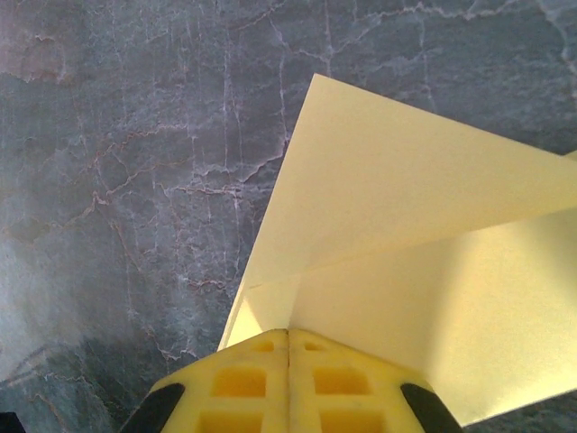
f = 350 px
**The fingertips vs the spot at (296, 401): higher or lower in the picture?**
Higher.

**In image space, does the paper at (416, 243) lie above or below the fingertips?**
Above.

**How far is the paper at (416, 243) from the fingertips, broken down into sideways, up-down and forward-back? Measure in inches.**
1.0 inches right, 1.4 inches up and 0.2 inches back.

